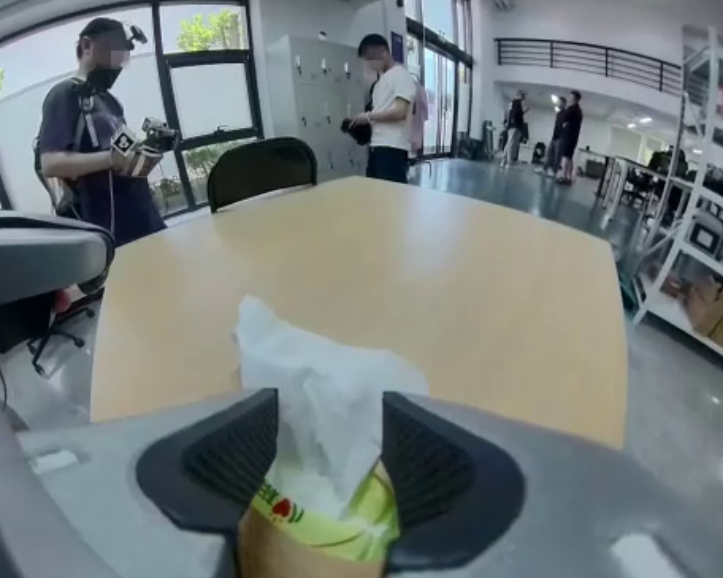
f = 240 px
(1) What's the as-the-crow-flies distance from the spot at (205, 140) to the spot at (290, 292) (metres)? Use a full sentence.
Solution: Measured point to point, the spot at (205, 140) and the spot at (290, 292) are 2.379 metres apart.
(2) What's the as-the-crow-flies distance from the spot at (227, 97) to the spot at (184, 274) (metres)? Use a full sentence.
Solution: Measured point to point, the spot at (227, 97) and the spot at (184, 274) are 2.402 metres apart.
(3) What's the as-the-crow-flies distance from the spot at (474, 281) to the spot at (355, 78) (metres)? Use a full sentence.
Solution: Measured point to point, the spot at (474, 281) and the spot at (355, 78) are 2.518 metres apart.
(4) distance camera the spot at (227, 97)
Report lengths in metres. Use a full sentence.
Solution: The camera is separated from the spot at (227, 97) by 1.669 metres.
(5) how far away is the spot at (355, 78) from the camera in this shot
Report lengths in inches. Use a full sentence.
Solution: From the viewpoint of this photo, the spot at (355, 78) is 72.8 inches away.
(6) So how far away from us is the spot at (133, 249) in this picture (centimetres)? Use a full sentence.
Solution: From where the picture was taken, the spot at (133, 249) is about 46.8 centimetres away.
